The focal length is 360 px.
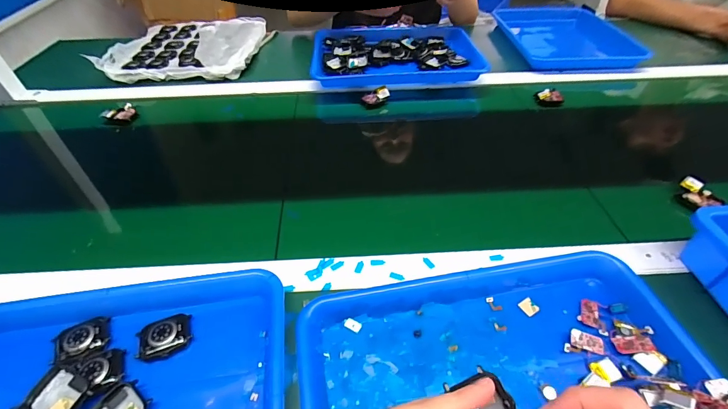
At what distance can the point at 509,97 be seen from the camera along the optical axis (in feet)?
2.195

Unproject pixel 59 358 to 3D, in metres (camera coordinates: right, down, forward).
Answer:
(-0.267, 0.136, 0.316)

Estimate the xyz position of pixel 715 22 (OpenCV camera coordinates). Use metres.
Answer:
(0.746, -0.385, 0.763)

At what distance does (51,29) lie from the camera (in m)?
1.376

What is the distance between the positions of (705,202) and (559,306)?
0.273 meters

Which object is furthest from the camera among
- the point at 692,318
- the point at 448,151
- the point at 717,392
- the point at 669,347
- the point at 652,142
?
the point at 448,151

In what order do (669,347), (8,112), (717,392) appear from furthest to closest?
(8,112), (669,347), (717,392)

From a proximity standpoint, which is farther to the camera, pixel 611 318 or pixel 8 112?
pixel 8 112

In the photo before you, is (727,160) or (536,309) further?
(727,160)

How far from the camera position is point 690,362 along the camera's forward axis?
11.73 inches

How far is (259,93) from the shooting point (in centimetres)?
67.2

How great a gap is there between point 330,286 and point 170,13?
1.778m

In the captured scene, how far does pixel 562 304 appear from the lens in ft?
1.171

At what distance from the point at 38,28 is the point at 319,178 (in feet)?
3.855

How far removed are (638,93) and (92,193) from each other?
5.191 ft

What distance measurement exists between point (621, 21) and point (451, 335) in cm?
100.8

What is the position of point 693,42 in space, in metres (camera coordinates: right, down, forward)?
(0.715, -0.353, 0.783)

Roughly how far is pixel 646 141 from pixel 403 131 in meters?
0.769

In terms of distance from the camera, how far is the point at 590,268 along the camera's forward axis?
367 millimetres

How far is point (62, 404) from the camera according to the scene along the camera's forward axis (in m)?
0.290

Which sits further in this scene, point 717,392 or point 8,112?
point 8,112

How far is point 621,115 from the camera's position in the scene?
1191 mm

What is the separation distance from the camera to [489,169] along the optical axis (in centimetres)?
156.5
